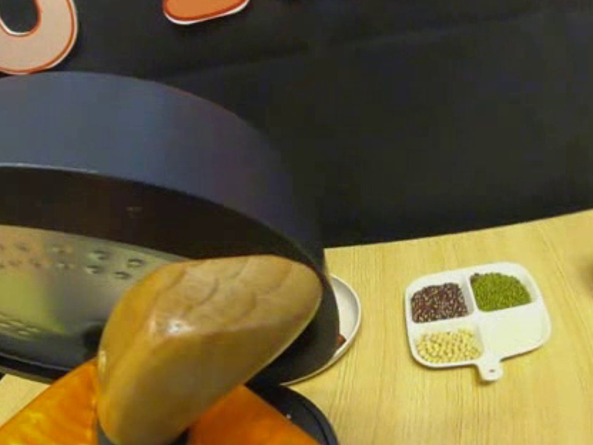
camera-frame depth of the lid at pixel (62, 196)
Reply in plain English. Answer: The camera is separated from the lid at pixel (62, 196) by 8.3 cm.
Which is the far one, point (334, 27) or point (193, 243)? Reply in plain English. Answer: Ranking point (334, 27) and point (193, 243) by depth, the farther comes out as point (334, 27).
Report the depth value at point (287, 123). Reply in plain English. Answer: The depth of point (287, 123) is 62.4 cm.
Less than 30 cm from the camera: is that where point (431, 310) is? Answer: no
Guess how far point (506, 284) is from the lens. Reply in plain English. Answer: The range from the camera to point (506, 284) is 52.6 cm.
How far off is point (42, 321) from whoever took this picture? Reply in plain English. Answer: Looking through the camera, point (42, 321) is about 19.9 cm away.
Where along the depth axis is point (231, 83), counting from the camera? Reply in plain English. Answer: The distance from the camera to point (231, 83) is 59.2 cm.
